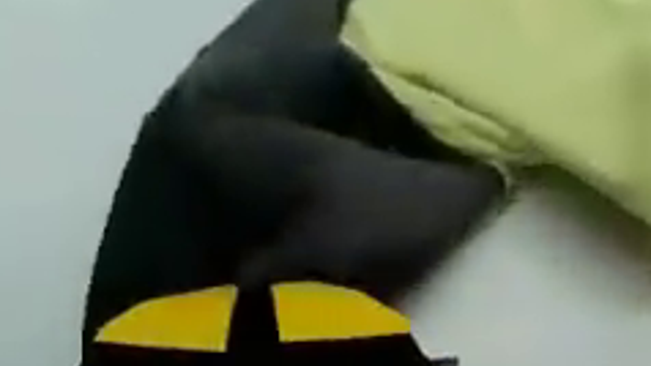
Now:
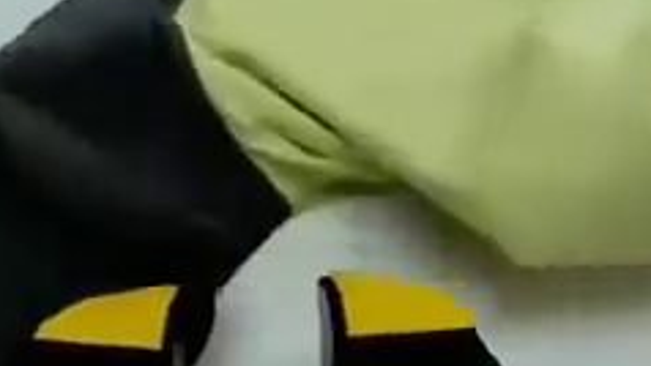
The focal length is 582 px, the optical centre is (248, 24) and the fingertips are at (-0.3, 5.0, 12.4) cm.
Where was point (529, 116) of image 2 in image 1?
out of view
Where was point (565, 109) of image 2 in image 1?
out of view
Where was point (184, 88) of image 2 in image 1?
[374, 105]
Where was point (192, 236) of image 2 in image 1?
[389, 236]
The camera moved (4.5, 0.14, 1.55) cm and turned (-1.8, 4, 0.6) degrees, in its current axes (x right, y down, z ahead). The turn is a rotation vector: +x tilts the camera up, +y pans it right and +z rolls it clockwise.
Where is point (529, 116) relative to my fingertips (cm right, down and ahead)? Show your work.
Match in image 1: out of view, so can't triangulate
Depth by eye ≈ 14.0 cm
Right of the camera ≈ 7.4 cm
Down from the camera ≈ 2.4 cm
From the fingertips = (right, down, depth) − fingertips = (7.4, 2.4, 14.0) − (-0.3, 5.0, 12.4) = (7.7, -2.6, 1.6) cm
Between the fingers? no
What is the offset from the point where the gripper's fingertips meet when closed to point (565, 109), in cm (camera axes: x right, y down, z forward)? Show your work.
Match in image 1: out of view, so can't triangulate
Depth by eye ≈ 13.4 cm
Right of the camera ≈ 8.2 cm
Down from the camera ≈ 2.2 cm
From the fingertips = (right, down, depth) − fingertips = (8.2, 2.2, 13.4) − (-0.3, 5.0, 12.4) = (8.5, -2.8, 1.0) cm
Between the fingers? no
